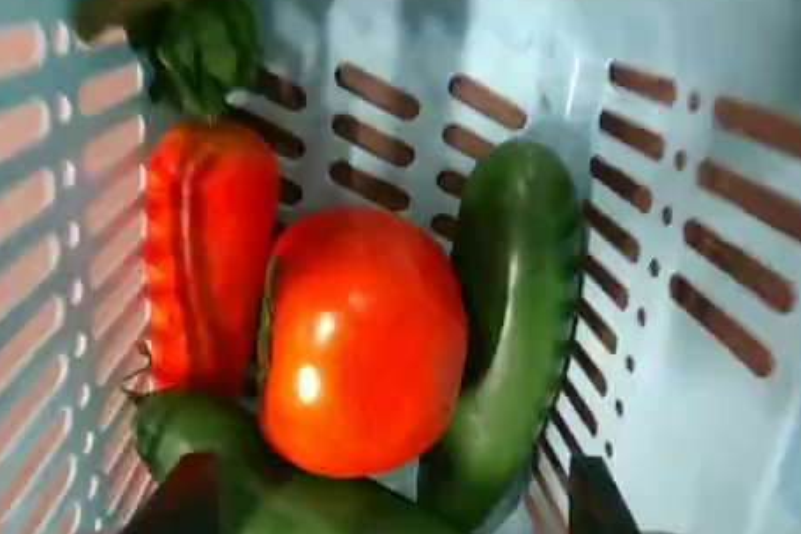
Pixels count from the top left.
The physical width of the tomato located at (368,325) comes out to 6.2 cm.
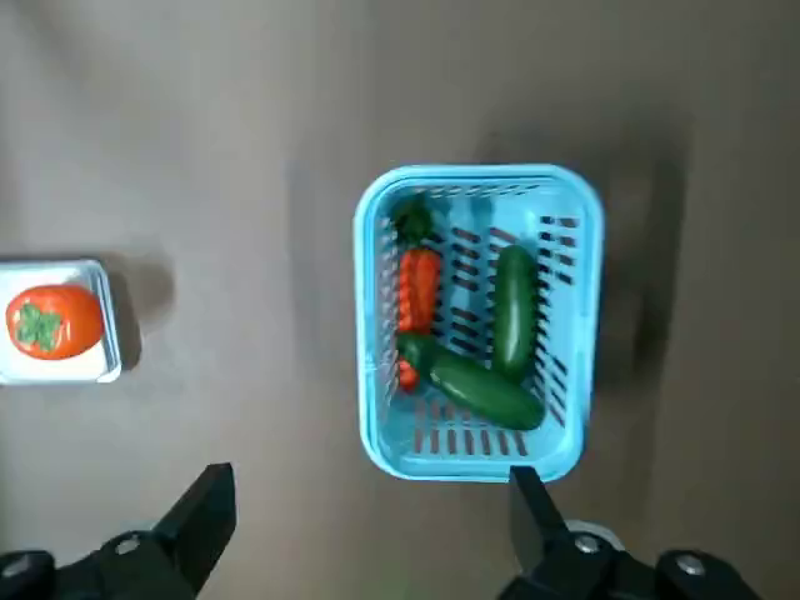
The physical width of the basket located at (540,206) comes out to 20.0 cm.
